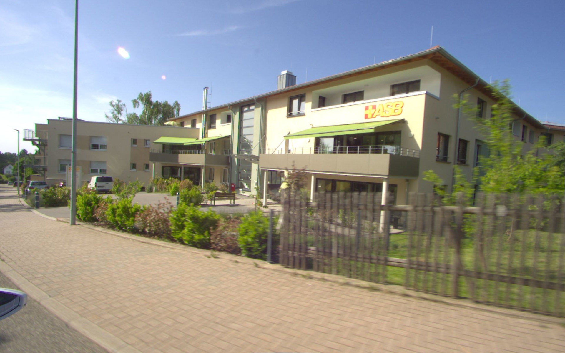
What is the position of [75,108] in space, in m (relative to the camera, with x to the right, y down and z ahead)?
(-6.81, -2.33, 9.48)

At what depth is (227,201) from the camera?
2196 centimetres

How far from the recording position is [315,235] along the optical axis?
12133 mm

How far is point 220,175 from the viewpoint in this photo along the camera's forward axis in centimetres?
3192

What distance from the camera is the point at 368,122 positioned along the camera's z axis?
17.4m

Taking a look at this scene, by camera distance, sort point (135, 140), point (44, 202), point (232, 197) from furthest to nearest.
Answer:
1. point (135, 140)
2. point (232, 197)
3. point (44, 202)

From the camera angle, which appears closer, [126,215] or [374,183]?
[126,215]

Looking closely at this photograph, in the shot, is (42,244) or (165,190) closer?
(42,244)

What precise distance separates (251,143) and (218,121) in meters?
5.04

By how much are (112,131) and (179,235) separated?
34882 mm

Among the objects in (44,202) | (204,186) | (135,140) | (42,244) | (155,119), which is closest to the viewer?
(42,244)

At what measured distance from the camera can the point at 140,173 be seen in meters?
36.0

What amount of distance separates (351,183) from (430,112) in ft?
20.0

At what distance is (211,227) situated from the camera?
626 cm

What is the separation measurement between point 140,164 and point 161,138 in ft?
14.3

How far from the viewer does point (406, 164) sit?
1420cm

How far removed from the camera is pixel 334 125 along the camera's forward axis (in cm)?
1950

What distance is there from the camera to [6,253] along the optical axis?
6129mm

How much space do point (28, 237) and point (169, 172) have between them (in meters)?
32.7

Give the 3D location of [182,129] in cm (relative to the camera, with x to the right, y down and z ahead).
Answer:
(-1257, -630, 3600)

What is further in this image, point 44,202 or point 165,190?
point 165,190

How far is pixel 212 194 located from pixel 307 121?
30.7ft

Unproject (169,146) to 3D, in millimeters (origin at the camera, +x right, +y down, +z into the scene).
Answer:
(-14296, -4321, 36498)
